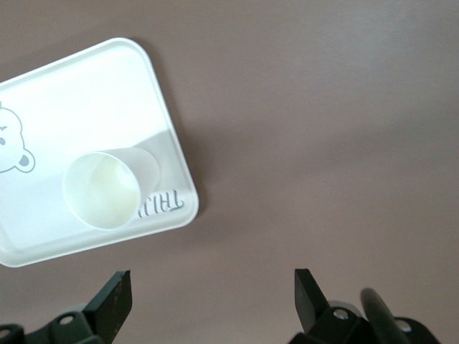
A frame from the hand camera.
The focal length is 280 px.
For the cup to line up with the gripper, a person would need to move it in this view to the right.
On the horizontal axis of the image, the gripper is positioned relative to the tray at (95, 99) on the right.
the on-screen vertical direction for getting the tray at (95, 99) to the cup is down
